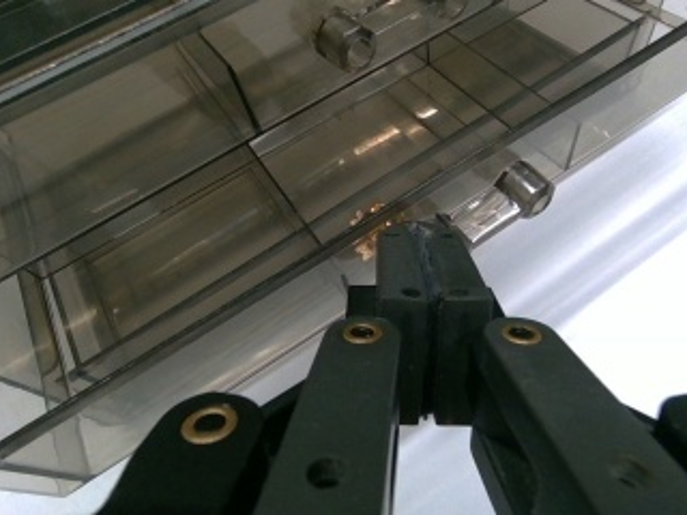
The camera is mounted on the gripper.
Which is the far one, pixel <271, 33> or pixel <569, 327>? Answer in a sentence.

Seen from the camera, of pixel <271, 33> and pixel <569, 327> the further one is pixel <569, 327>.

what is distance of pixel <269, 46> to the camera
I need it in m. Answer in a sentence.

In camera coordinates, pixel <269, 46> has a depth of 0.095 metres.

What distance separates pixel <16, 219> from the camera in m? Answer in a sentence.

The camera is separated from pixel <16, 219> by 0.096 metres.

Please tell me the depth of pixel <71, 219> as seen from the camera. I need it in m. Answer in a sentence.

From the lens, pixel <71, 219> is about 0.095 metres away.

